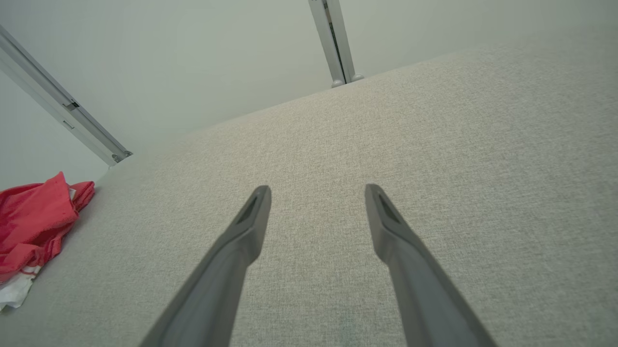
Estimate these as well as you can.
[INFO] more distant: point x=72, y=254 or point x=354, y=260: point x=72, y=254
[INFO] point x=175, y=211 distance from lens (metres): 0.313
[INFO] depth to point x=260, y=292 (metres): 0.199
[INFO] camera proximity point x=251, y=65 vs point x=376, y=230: point x=376, y=230
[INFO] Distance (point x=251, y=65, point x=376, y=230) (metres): 0.790
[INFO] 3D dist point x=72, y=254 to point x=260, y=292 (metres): 0.347
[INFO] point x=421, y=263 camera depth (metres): 0.070
